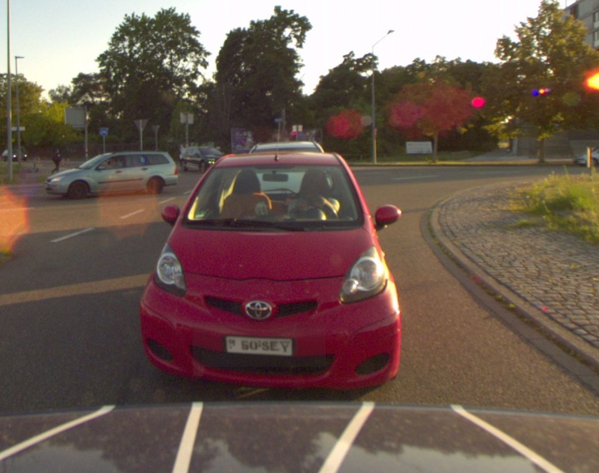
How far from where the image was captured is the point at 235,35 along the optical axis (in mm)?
51744

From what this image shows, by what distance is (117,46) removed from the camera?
60101mm

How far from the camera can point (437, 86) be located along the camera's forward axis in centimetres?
4357

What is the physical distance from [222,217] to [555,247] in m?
5.42

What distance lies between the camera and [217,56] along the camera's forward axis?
55.3m

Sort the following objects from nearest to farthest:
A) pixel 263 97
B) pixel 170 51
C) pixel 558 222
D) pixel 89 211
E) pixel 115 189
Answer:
1. pixel 558 222
2. pixel 89 211
3. pixel 115 189
4. pixel 263 97
5. pixel 170 51

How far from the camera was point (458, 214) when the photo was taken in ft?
38.3

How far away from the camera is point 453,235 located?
9135 millimetres

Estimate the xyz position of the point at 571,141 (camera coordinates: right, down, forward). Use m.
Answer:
(32.49, -12.28, 69.78)

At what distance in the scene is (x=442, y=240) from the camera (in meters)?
8.90

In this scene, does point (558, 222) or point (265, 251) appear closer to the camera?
point (265, 251)

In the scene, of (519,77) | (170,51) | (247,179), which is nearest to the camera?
(247,179)

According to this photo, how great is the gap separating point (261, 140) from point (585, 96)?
26456mm

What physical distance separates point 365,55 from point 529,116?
3928 cm

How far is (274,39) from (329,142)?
520 inches

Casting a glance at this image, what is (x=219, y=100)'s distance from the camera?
165ft

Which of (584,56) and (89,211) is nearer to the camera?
(89,211)

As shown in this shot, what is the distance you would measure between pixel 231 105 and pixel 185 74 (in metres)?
20.0

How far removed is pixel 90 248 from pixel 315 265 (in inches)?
231

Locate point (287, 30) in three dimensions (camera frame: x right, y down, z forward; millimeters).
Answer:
(-1506, -20955, 50144)

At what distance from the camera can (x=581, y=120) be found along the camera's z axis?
4292 centimetres

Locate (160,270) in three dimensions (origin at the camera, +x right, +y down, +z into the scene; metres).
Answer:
(-0.96, 0.23, 3.34)

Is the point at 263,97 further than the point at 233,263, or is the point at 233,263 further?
the point at 263,97
